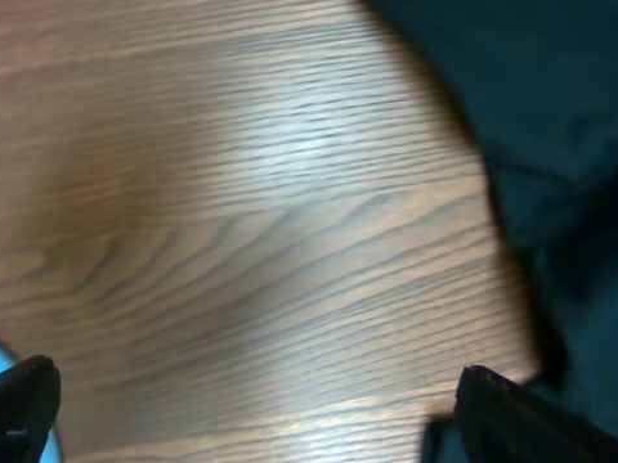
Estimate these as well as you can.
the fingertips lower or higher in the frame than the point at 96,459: higher
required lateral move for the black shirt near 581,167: right
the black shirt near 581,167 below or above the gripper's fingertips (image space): above
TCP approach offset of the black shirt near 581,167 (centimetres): 15.7
